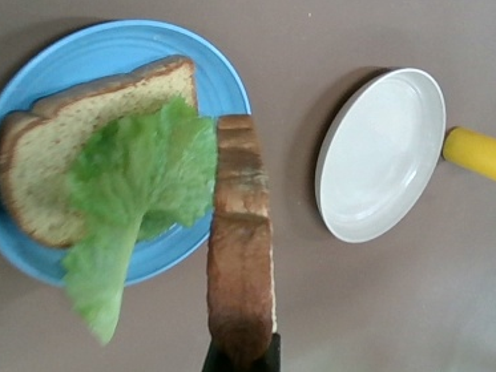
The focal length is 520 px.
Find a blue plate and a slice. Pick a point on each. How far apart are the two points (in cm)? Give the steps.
Blue plate: at (103, 49), depth ~ 33.9 cm
Slice: at (40, 141), depth ~ 31.9 cm
Offset in the image plane ~ 7.0 cm
Depth offset = 33.9 - 31.9 = 2.0 cm
Distance = sqrt(offset in the image plane**2 + depth offset**2) = sqrt(7.0**2 + 2.0**2) = 7.3 cm
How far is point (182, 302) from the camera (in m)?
0.489
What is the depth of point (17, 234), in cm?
34.6
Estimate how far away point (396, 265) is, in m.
0.739
